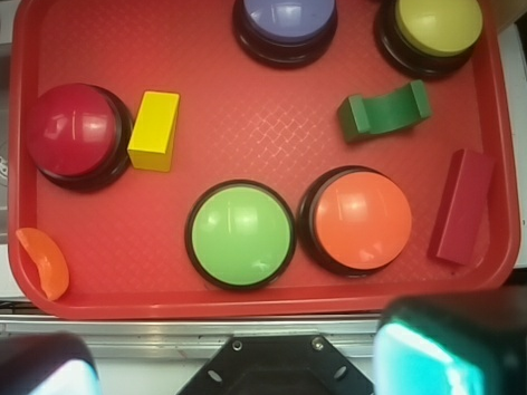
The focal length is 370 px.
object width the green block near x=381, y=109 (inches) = 1.2
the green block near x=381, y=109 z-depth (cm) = 29.1
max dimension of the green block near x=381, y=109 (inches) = 2.7
